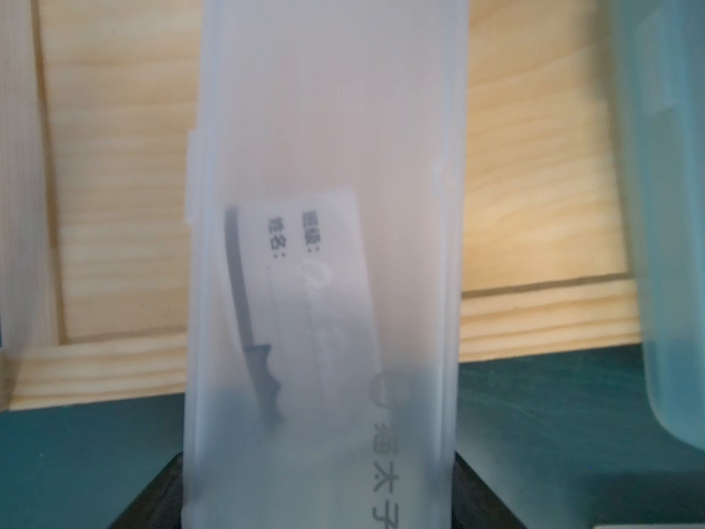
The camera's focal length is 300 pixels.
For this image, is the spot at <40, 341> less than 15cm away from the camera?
yep

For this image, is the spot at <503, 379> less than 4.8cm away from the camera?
nope

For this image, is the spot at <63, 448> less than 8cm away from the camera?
nope

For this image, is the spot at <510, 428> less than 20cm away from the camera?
yep

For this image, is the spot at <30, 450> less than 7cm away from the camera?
nope

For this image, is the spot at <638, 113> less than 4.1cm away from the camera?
nope

